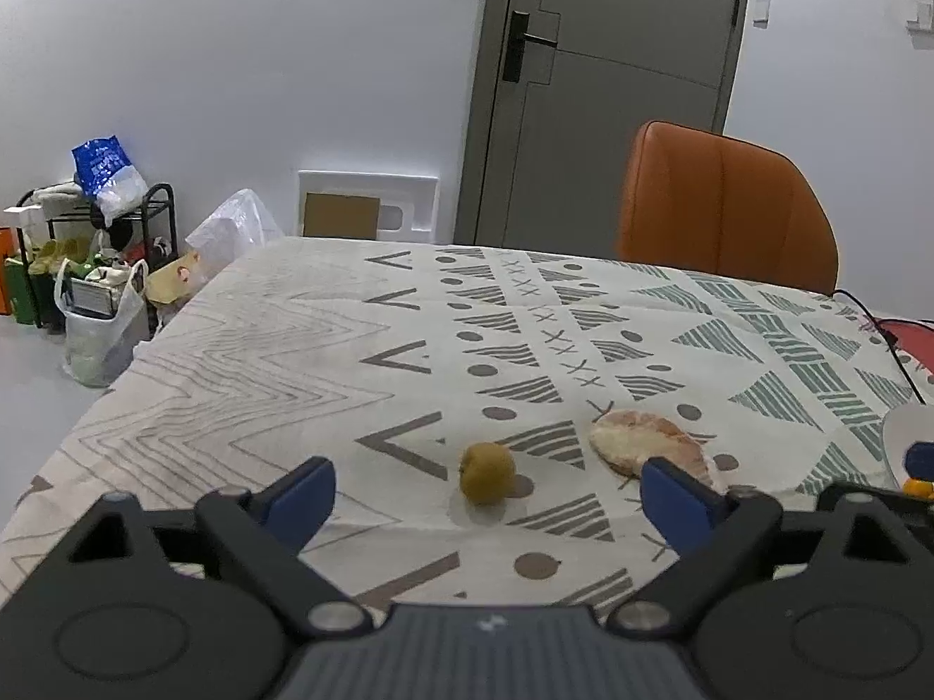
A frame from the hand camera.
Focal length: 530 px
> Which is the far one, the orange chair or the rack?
The rack
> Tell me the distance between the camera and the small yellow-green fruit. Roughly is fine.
22 cm
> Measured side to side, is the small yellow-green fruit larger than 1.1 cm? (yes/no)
Yes
